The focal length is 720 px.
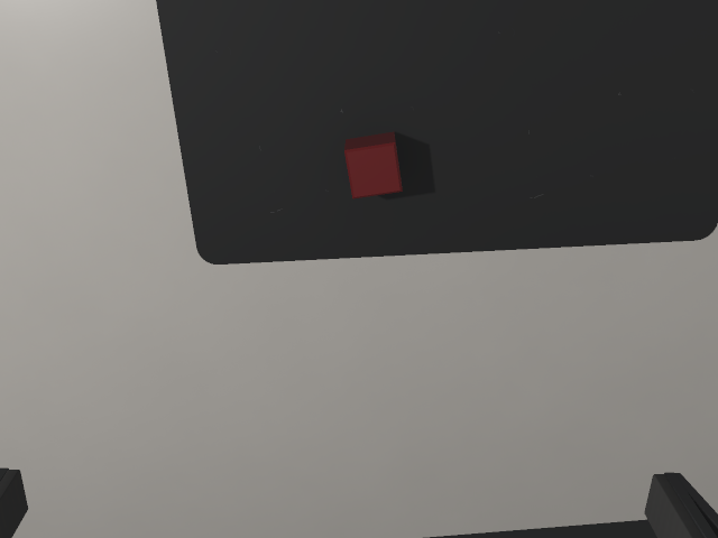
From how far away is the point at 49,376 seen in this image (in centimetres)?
48.0

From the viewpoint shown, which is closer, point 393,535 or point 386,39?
point 386,39

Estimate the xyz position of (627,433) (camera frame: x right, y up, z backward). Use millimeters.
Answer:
(182, -112, -489)

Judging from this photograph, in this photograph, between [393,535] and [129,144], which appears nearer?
[129,144]

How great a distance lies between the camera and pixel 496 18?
0.38 metres

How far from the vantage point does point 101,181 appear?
42.5 centimetres

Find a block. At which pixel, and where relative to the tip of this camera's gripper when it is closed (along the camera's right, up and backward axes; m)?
(373,165), offset (0.011, 0.094, -0.266)

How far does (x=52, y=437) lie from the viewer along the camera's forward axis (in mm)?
500

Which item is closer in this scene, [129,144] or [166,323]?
[129,144]

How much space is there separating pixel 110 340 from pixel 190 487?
0.417 ft

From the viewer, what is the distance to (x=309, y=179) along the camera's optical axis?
42.2cm

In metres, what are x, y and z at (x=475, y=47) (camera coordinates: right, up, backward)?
(0.063, 0.121, -0.390)

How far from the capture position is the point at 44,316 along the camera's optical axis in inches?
18.18

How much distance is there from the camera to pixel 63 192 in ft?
1.40

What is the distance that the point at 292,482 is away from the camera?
0.51 m

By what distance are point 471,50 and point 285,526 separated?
1.171 ft

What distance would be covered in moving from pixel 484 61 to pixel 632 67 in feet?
0.27

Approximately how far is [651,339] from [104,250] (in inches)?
13.75
